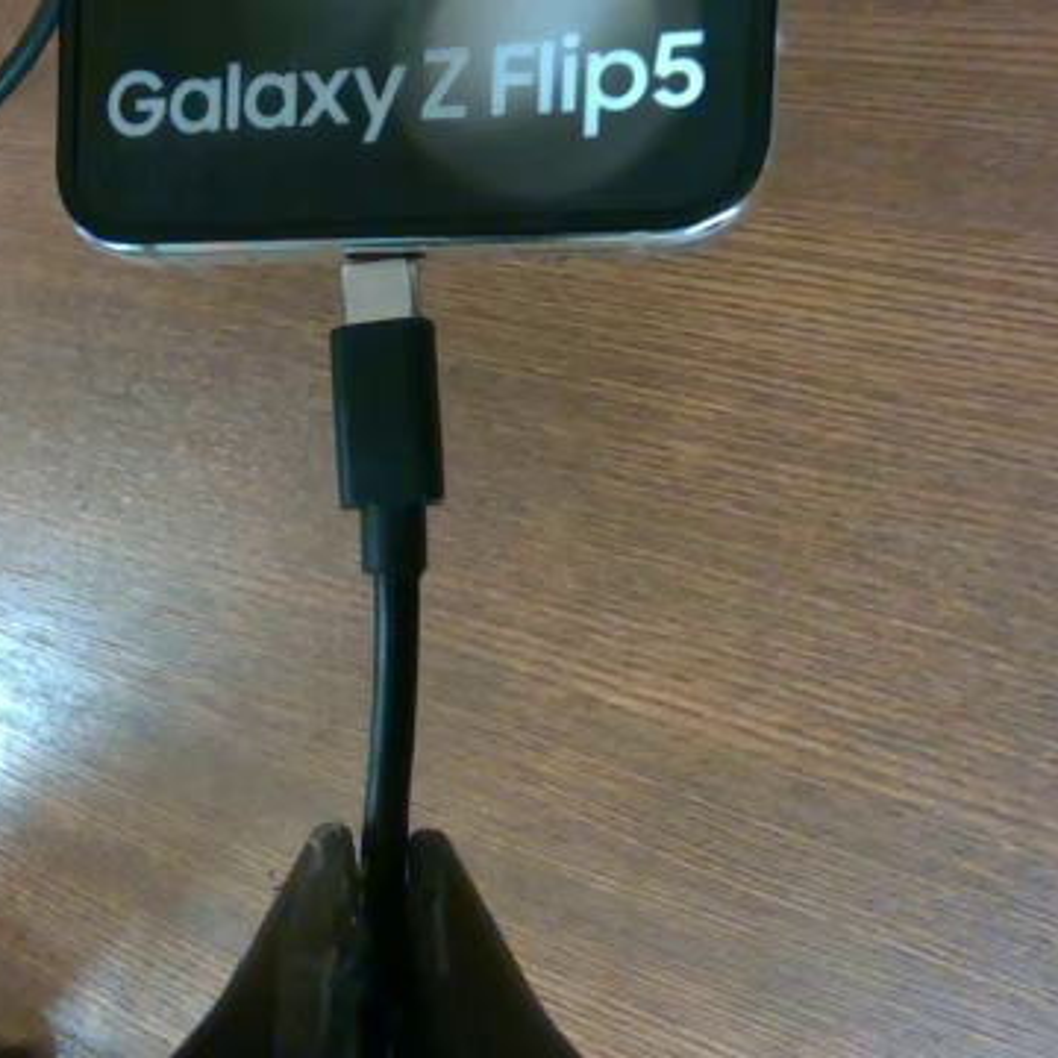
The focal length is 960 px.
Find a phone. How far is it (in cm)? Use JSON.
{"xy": [295, 127], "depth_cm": 8.8}
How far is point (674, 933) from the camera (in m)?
0.203
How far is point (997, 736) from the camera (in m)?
0.185
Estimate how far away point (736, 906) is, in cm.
19.9
